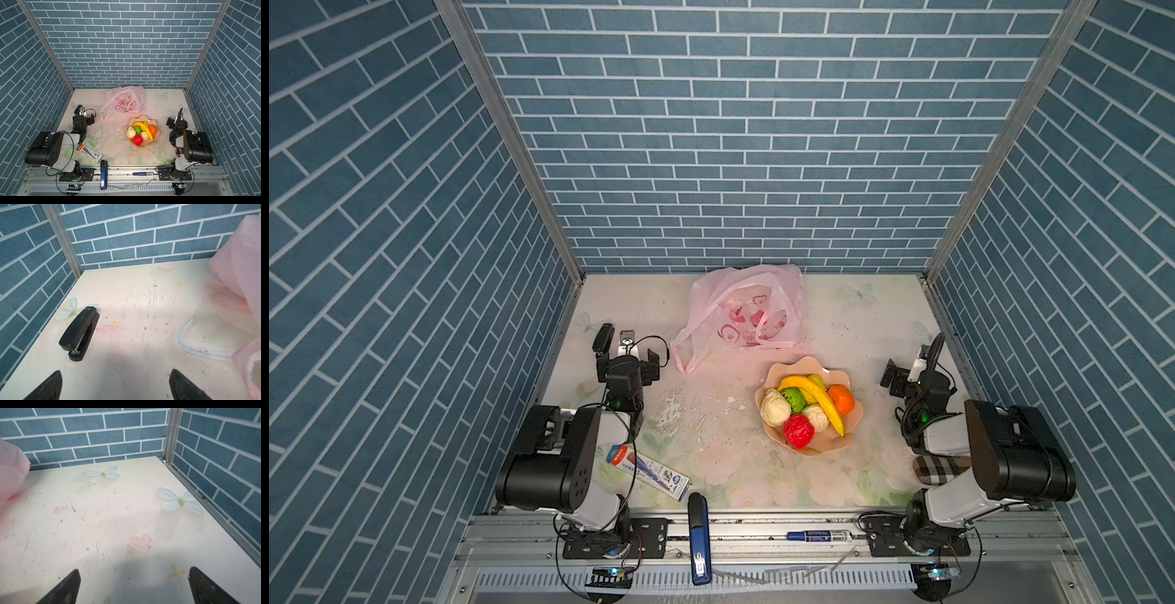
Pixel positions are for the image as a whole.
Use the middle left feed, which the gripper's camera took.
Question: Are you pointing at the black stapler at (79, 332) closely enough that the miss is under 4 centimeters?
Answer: no

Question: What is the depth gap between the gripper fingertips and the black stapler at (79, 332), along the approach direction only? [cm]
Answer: 9.7 centimeters

